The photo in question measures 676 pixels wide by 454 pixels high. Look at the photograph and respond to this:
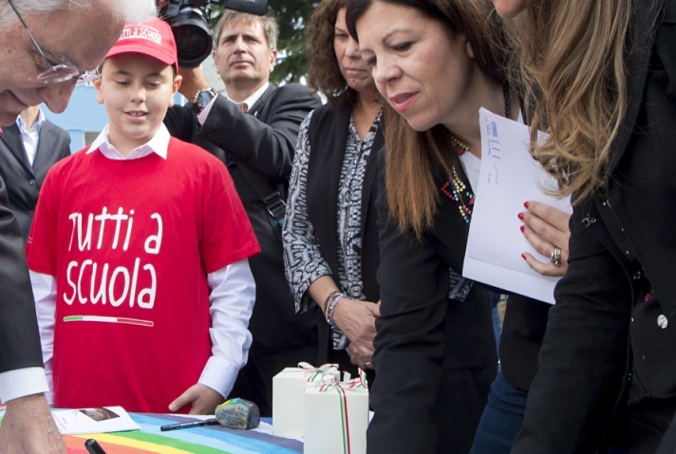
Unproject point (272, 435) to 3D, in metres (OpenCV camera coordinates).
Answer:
(-0.14, 0.44, 1.99)

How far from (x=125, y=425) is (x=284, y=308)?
3.90 feet

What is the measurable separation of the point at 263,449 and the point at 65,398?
3.26 ft

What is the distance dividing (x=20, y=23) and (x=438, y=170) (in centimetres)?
91

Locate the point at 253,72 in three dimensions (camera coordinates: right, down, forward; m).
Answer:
(-0.36, -0.65, 3.91)

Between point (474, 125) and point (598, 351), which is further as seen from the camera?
point (474, 125)

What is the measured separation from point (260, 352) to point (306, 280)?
18.7 inches

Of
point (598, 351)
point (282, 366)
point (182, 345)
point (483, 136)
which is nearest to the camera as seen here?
point (598, 351)

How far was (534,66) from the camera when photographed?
4.89ft

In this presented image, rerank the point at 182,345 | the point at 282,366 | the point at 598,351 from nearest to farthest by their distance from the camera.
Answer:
1. the point at 598,351
2. the point at 182,345
3. the point at 282,366

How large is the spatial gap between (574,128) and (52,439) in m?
1.06

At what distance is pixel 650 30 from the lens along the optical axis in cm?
116

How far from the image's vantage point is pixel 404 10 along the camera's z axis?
1923mm

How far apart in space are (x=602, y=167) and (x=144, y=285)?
164cm

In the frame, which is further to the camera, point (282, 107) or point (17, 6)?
point (282, 107)

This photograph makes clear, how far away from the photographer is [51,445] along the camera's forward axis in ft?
5.40

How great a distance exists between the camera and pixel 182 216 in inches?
106

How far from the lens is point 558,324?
1.50 metres

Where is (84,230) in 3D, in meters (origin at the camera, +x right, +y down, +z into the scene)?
(-0.73, 0.01, 2.64)

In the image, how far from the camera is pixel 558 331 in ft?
4.90

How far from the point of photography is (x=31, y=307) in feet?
6.06

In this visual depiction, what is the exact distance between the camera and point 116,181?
2.75 meters

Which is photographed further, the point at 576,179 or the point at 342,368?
the point at 342,368
